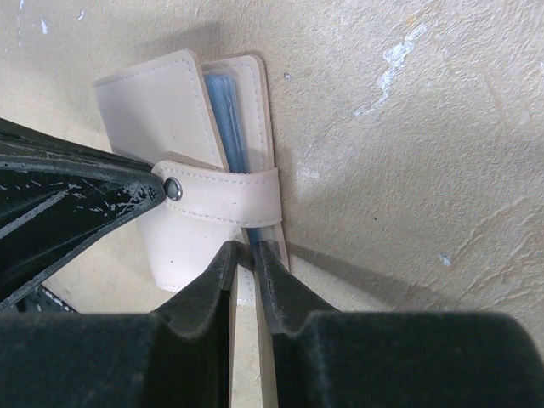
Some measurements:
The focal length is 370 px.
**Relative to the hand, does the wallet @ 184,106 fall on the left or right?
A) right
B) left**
B) left

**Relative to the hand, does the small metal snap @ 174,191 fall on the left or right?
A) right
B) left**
B) left

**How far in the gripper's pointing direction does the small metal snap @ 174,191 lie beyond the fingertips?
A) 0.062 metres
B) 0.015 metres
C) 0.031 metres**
B) 0.015 metres

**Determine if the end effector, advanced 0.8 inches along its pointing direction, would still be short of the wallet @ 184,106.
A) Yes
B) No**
A) Yes

